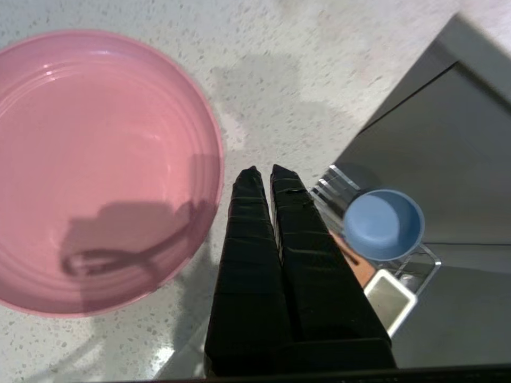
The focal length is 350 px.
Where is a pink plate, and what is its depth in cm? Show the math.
Pixel: (62, 170)
Edge pixels: (24, 41), (118, 307)
Span in pixels = √((118 - 24)² + (307 - 41)²) = 282 px
Actual span ≈ 20.2 cm
Distance from the camera = focal length · actual span / span in pixels = 350 · 20.2 / 282 = 25.1 cm
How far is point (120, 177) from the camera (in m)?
0.26
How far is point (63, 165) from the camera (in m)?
0.26
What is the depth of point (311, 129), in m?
0.28
